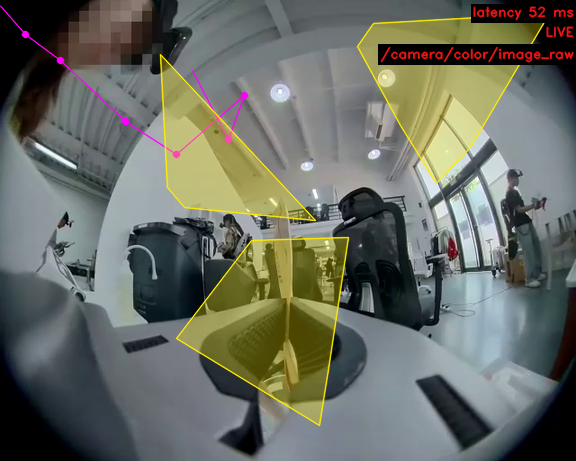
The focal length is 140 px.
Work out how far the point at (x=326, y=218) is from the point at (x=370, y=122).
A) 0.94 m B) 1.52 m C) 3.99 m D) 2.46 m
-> C
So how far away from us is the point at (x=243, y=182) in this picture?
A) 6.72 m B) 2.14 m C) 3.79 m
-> A
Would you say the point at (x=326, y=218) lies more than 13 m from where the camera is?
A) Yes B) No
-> B
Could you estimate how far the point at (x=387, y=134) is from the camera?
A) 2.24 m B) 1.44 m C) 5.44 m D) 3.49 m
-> D
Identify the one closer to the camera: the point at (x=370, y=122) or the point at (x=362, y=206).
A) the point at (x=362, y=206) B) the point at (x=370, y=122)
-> A
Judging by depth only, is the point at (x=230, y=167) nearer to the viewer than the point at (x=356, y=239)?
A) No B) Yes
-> A
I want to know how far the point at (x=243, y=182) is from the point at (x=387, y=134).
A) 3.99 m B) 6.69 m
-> B
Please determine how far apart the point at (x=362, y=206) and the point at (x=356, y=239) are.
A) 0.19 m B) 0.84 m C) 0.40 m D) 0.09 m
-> A
